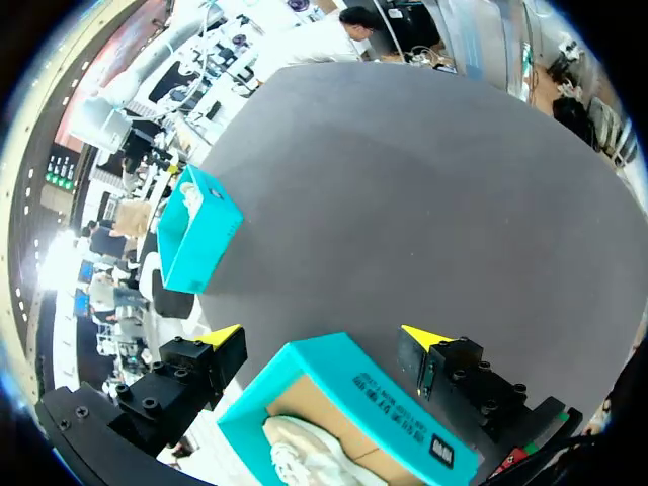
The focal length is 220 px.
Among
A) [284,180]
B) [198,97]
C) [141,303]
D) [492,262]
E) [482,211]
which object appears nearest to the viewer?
[492,262]

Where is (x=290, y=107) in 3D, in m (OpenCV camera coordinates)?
(-0.110, -0.482, 0.617)

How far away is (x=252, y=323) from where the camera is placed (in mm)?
464

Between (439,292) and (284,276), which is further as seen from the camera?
(284,276)

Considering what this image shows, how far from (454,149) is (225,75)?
2.376 meters

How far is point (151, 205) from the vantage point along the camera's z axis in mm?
1705

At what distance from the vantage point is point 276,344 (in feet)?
1.359

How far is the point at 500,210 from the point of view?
0.248 metres

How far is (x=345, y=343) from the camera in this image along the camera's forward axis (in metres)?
0.311

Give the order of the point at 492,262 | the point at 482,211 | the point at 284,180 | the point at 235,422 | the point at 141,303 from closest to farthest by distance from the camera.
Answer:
the point at 492,262 → the point at 482,211 → the point at 235,422 → the point at 284,180 → the point at 141,303

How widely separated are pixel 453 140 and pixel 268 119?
2.056 ft

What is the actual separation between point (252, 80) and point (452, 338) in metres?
3.436

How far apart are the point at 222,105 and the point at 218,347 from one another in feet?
16.221

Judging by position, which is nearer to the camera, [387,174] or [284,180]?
[387,174]

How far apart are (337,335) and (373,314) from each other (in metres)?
0.067

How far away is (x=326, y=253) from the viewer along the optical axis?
15.84 inches

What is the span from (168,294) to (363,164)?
1521mm

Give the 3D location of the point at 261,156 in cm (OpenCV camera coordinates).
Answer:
(-18.9, -28.8, 61.2)

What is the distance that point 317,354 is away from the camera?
24.2 cm

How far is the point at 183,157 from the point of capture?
191.9cm

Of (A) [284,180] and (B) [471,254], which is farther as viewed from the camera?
(A) [284,180]

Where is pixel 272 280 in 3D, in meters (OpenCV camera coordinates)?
(-0.108, 0.072, 0.459)

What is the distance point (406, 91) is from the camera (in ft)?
1.280
